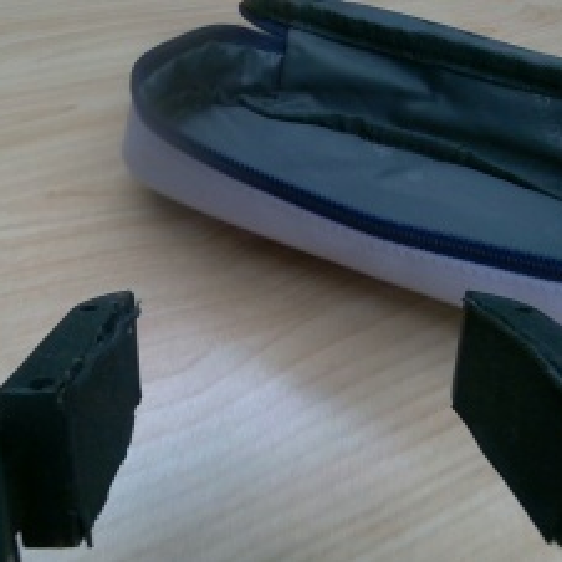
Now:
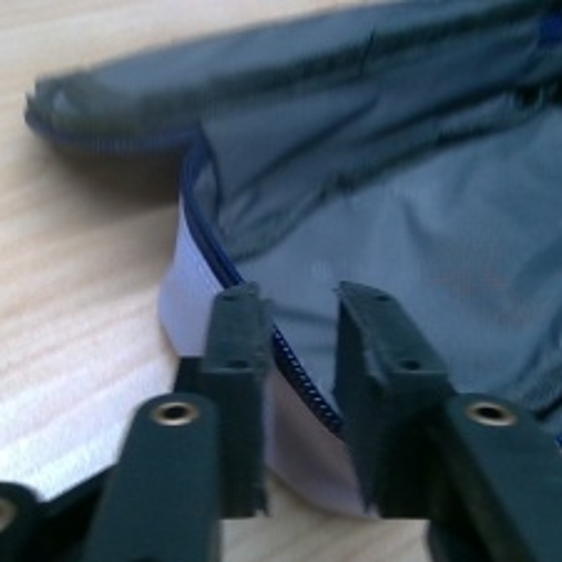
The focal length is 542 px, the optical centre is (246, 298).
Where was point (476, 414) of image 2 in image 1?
on the gripper
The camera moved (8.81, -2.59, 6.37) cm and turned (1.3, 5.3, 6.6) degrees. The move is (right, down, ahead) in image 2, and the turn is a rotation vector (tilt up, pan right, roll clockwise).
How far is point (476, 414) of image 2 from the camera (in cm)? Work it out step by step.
Match in image 1: it moves with the camera, so can't triangulate
Depth by eye: about 7.0 cm
